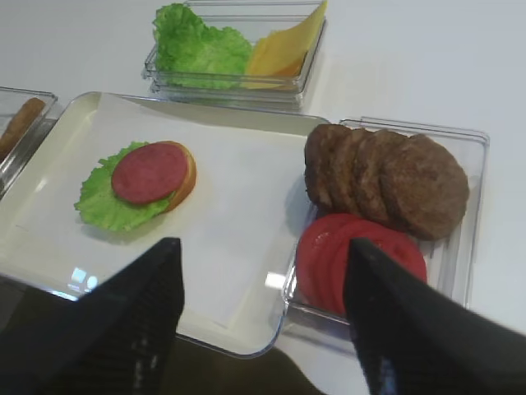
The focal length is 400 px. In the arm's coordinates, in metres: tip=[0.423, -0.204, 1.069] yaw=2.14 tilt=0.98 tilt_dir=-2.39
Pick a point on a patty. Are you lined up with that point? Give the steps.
Patty: pixel (422, 178)
Spot straight below the gripper: (339, 379)
Error right in the picture ~ 0.089 m
Error up in the picture ~ 0.148 m
Picture right, in the arm's axes = (cos(yaw), sin(yaw)) = (cos(2.14), sin(2.14)) = (-0.539, 0.842)
Picture up, in the arm's axes = (-sin(yaw), cos(yaw)) = (-0.842, -0.539)
Move = error right * picture right + error up * picture up = 0.089 * (-0.539, 0.842) + 0.148 * (-0.842, -0.539) = (-0.173, -0.005) m
Goal = tip + move = (0.423, -0.204) + (-0.173, -0.005) = (0.250, -0.209) m
Length of the move = sqrt((-0.173)**2 + (-0.005)**2) = 0.173 m
Lined up (within 0.02 m)? 0.173 >= 0.02, so no
